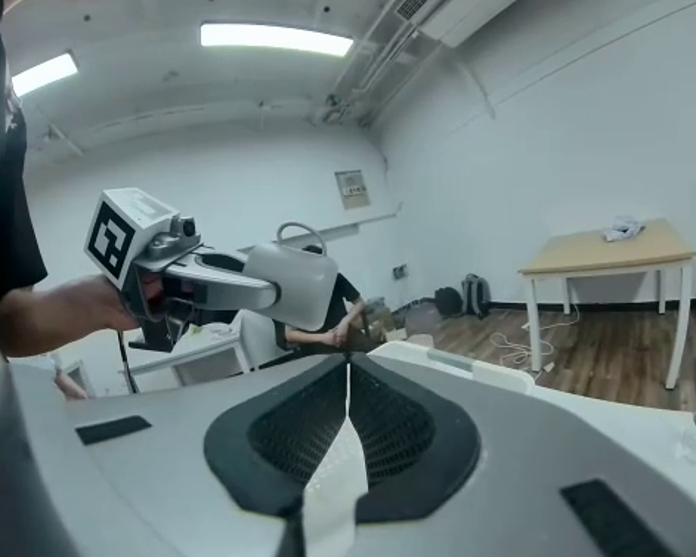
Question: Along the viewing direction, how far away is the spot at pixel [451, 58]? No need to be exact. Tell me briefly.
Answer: Estimated at 1.6 metres.

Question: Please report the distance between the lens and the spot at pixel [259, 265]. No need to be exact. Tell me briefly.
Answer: That's 0.2 metres.

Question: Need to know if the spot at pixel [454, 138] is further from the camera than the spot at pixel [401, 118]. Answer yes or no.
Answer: No.

